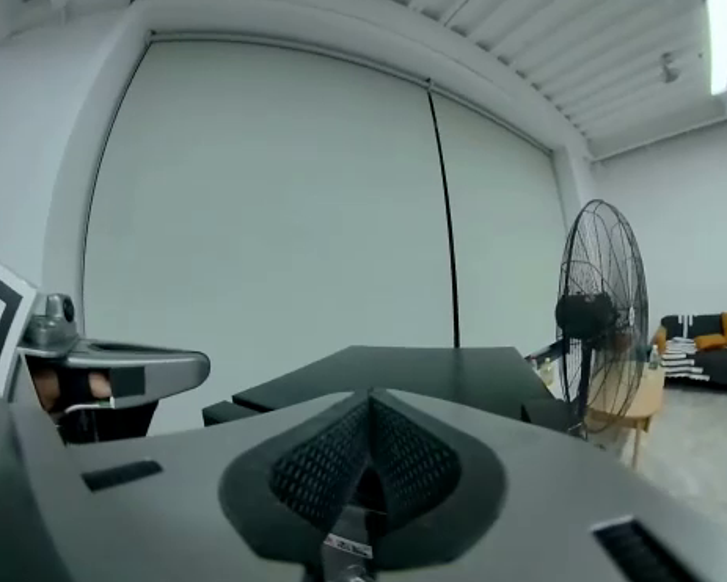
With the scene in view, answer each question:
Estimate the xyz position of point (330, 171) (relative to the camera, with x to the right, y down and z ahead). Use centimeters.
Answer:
(-15.6, -55.3, 102.4)

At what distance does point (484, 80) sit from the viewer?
1.238 metres

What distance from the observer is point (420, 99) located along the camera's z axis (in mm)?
1263

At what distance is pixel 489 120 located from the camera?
5.066 feet

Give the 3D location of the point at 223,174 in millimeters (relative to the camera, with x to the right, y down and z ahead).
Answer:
(-583, -474, 843)

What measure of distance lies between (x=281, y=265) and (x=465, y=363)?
0.780 m

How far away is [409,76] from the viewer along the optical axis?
1.212m

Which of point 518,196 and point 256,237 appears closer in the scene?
point 256,237

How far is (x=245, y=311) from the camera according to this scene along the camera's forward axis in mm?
878

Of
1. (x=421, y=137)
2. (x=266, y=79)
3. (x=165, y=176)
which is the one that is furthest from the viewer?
(x=421, y=137)

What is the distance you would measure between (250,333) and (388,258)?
697mm

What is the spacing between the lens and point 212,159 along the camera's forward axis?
823 millimetres

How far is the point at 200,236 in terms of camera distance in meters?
0.813

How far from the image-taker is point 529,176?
1.722 m

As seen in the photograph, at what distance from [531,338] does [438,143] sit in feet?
5.155

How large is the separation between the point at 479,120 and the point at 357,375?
2.069 m

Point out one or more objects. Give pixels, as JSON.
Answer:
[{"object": "fan", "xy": [595, 316]}]

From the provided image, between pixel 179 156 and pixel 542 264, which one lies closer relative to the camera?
pixel 179 156
